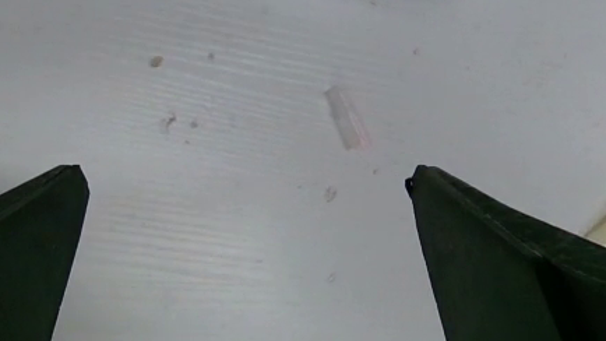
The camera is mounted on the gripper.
sideways offset the small whitish eraser at x=344, y=115 vs gripper
1) left: 4.3cm
2) right: 4.3cm
2) right: 4.3cm
tcp to the small whitish eraser at x=344, y=115 along the approach axis, how far
1) 18.0cm
2) 8.9cm
2) 8.9cm
